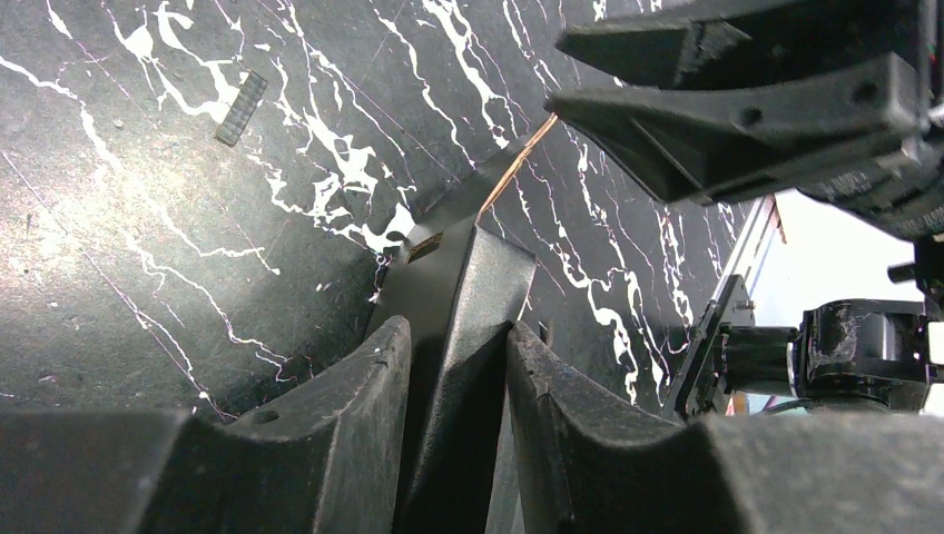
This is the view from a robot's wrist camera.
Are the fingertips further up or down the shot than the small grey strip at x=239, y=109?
down
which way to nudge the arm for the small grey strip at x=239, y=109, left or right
left
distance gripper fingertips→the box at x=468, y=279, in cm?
2.0cm
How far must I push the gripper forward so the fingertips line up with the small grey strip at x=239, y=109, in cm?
7.0cm
